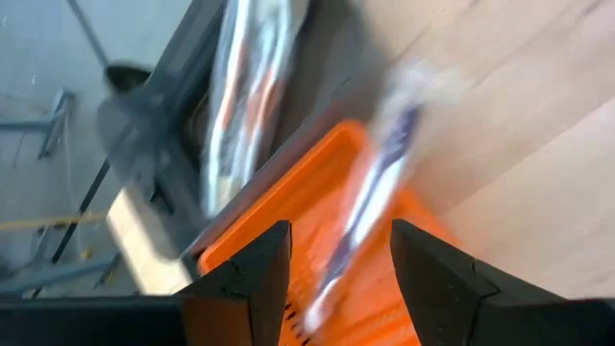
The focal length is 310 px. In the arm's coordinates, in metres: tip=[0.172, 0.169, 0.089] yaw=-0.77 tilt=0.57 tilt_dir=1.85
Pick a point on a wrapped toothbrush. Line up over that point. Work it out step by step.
Wrapped toothbrush: at (360, 216)
Spot straight below the gripper: (377, 209)
Error right in the image ~ -0.010 m
Error up in the image ~ -0.004 m
Image right, in the arm's axes = (cos(yaw), sin(yaw)) = (cos(-0.77), sin(-0.77)) = (0.718, -0.696)
Image up, in the arm's axes = (-sin(yaw), cos(yaw)) = (0.696, 0.718)
Move = error right * image right + error up * image up = -0.010 * (0.718, -0.696) + (-0.004) * (0.696, 0.718) = (-0.010, 0.004) m
Goal = tip + move = (0.172, 0.169) + (-0.010, 0.004) = (0.162, 0.173) m
Length of the move = sqrt((-0.010)**2 + 0.004**2) = 0.011 m
Already lined up (within 0.02 m)? 0.011 < 0.02, so yes
